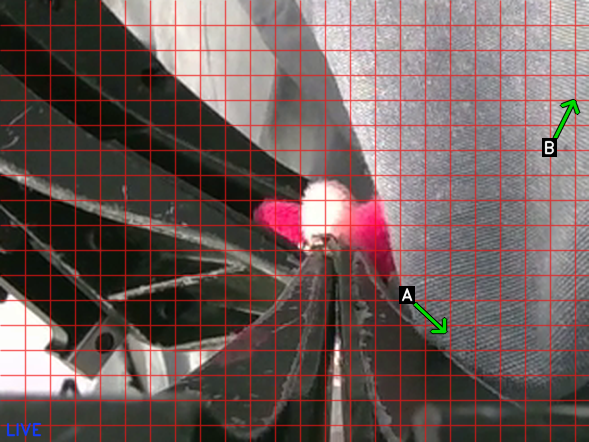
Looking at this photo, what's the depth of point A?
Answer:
I'd say 11.4 centimeters.
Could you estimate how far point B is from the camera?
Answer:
Depth: 10.0 centimeters.
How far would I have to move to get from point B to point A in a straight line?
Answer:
Somewhere around 4.2 centimeters.
